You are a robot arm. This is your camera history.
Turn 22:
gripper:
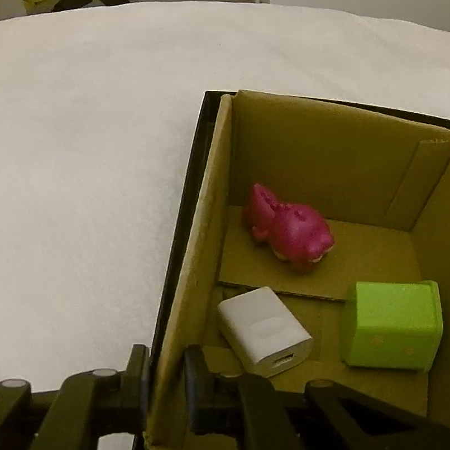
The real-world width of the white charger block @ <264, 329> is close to 3.7 centimeters.
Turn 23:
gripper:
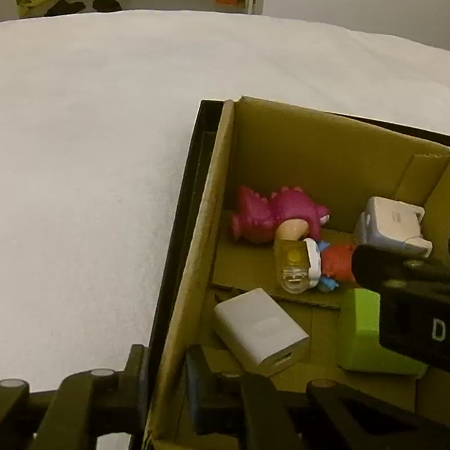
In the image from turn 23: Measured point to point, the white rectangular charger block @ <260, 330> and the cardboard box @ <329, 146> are 11.9 centimeters apart.
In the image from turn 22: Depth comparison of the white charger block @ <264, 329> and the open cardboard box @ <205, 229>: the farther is the white charger block.
